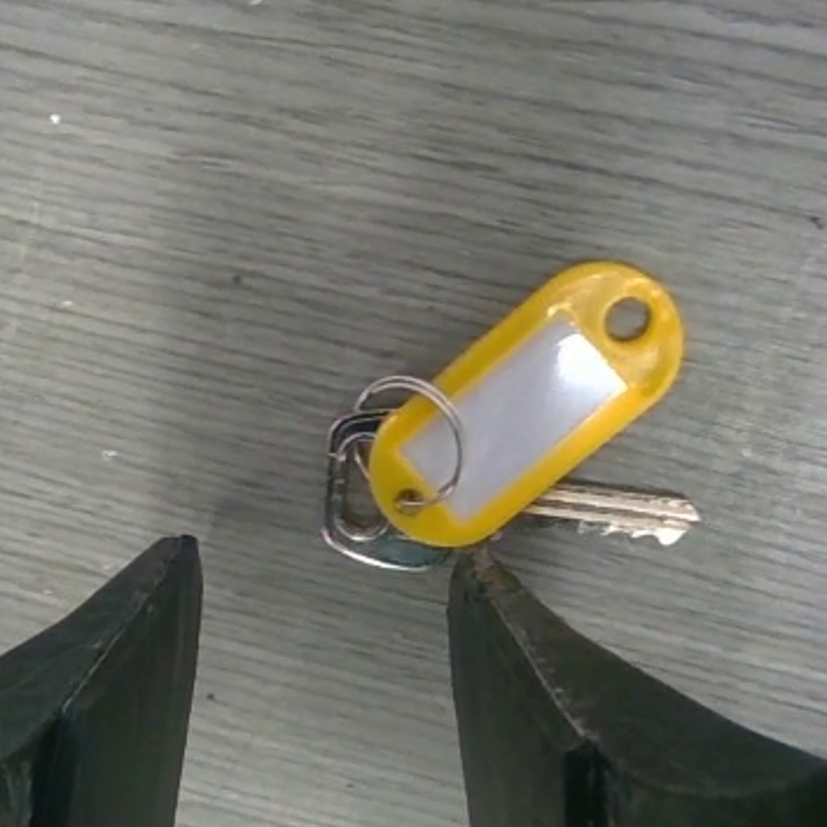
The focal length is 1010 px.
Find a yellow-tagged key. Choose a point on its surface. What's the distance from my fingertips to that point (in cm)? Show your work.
Where the fingertips would meet: at (320, 574), depth ≈ 14.9 cm
Yellow-tagged key: at (575, 363), depth ≈ 13.5 cm
Ahead = object depth - fingertip depth = 13.5 - 14.9 = -1.4 cm
Right of the fingertips ≈ 3.4 cm
Down from the fingertips ≈ -3.0 cm
Total distance = √(ahead² + right² + down²) = √((-1.4)² + 3.4² + (-3.0)²) = 4.7 cm
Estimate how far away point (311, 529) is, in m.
0.15
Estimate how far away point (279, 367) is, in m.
0.15
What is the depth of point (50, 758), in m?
0.07
